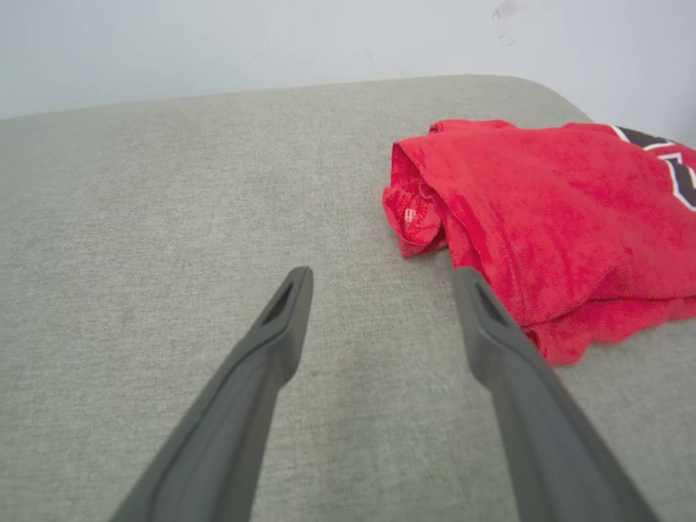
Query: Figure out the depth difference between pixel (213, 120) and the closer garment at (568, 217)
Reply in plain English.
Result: 15.8 centimeters more distance.
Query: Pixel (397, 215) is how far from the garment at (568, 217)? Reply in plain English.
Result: It comes to 8.4 centimeters.
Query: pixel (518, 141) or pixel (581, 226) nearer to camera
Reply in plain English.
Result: Pixel (581, 226) is closer to the camera.
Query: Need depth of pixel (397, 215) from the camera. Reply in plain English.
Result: The camera is 19.3 centimeters from pixel (397, 215).
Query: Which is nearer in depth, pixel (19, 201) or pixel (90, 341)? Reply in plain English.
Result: Going with pixel (90, 341).
